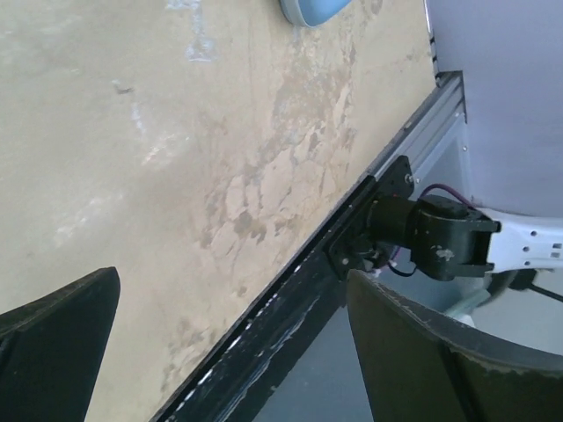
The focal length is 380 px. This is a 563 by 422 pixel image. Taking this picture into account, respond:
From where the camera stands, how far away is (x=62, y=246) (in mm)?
265

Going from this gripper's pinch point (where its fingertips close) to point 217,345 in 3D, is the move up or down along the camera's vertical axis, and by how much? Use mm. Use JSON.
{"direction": "down", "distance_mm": 120}

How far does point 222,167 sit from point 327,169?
0.514 ft

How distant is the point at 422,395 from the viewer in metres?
0.09

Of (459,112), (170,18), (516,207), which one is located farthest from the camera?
(516,207)

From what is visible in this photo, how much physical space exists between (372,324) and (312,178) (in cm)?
33.8

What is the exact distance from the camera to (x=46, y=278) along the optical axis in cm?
26.2

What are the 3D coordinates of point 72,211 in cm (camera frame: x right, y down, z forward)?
(-15.3, 0.0, 26.5)

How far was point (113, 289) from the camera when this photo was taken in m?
0.14

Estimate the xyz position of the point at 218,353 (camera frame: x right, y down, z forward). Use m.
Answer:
(-0.068, 0.154, 0.402)

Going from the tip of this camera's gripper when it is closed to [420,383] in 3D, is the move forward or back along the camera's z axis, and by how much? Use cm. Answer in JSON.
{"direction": "back", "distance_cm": 6.0}

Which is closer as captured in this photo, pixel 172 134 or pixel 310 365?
pixel 172 134

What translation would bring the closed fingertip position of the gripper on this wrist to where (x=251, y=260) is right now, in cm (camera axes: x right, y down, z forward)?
(-1.4, 2.8, 25.9)

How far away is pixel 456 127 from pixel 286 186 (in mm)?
405

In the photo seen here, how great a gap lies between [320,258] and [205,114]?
241 millimetres

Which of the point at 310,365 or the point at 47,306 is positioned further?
the point at 310,365

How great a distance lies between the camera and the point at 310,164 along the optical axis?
0.44 m

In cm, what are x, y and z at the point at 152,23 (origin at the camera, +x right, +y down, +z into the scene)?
(-9.8, -14.2, 27.8)

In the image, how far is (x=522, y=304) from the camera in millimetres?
1881

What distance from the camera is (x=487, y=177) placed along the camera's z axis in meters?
0.73

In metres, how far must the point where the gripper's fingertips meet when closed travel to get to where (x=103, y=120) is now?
0.19

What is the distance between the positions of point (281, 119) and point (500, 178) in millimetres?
518

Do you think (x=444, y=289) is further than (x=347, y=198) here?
Yes

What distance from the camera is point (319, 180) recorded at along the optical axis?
0.46 metres

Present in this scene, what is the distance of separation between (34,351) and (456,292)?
882 millimetres

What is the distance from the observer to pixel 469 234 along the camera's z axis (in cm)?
42.5

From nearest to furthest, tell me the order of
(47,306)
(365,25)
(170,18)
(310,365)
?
(47,306)
(170,18)
(365,25)
(310,365)
